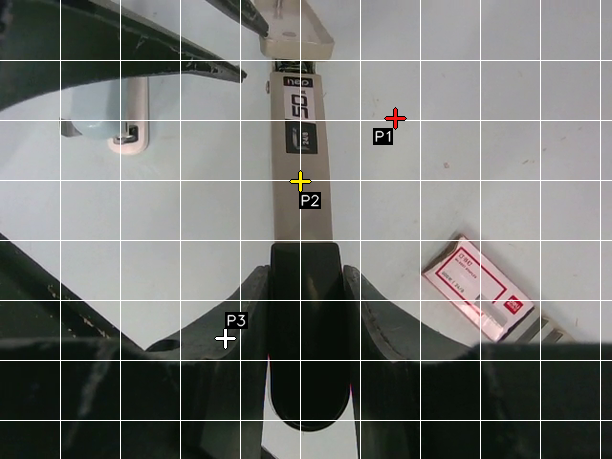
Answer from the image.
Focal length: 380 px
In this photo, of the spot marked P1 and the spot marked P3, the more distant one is the spot marked P1.
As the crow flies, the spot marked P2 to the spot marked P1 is 0.156 meters.
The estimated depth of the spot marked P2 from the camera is 0.155 meters.
